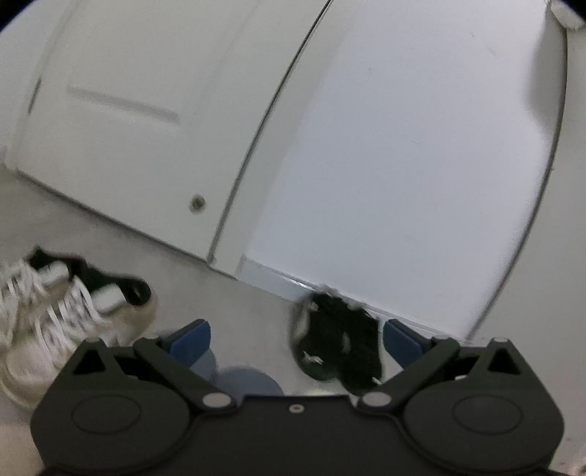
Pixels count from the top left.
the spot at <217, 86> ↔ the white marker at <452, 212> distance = No white marker in this image
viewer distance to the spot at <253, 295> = 631 millimetres
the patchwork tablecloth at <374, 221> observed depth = Patchwork tablecloth not visible
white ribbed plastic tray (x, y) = Not in frame
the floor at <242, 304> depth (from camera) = 573 millimetres
